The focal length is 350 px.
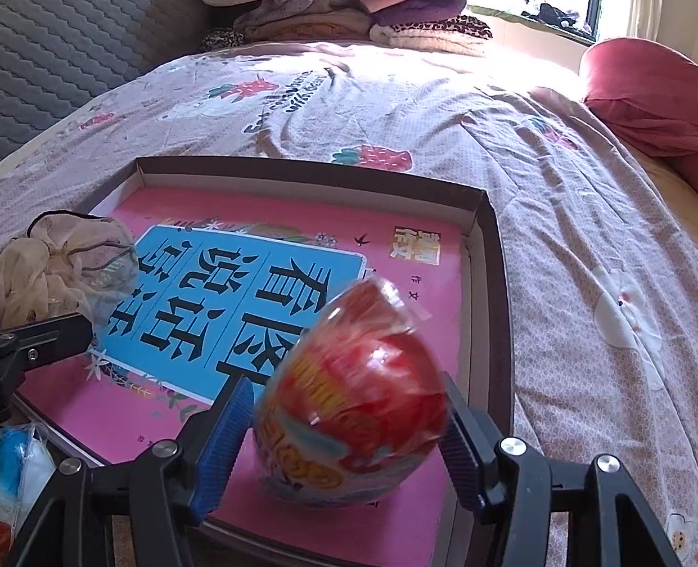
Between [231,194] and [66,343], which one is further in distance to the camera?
[231,194]

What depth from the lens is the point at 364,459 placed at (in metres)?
0.08

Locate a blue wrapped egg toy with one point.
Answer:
[8,469]

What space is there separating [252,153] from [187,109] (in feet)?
0.65

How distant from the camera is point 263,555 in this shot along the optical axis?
0.245ft

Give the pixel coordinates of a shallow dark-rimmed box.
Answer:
[492, 257]

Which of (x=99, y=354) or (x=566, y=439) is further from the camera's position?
(x=99, y=354)

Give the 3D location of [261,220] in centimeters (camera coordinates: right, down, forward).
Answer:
(-6.1, -4.4, 23.4)

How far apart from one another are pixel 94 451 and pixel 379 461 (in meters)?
0.13

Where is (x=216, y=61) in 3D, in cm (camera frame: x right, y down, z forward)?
(-29.4, -50.3, 61.9)

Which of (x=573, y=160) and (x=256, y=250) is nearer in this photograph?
(x=256, y=250)

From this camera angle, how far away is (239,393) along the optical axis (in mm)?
103

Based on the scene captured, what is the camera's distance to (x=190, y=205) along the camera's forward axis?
0.25 meters

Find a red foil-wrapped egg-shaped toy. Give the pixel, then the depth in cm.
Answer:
(350, 403), 8.0 cm

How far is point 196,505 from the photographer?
5.9 cm

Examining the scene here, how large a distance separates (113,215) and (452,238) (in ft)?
0.90

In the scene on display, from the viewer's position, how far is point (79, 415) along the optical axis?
126 mm

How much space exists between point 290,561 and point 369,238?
0.18 meters

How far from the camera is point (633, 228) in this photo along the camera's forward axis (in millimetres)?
249

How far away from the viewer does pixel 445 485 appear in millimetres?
114
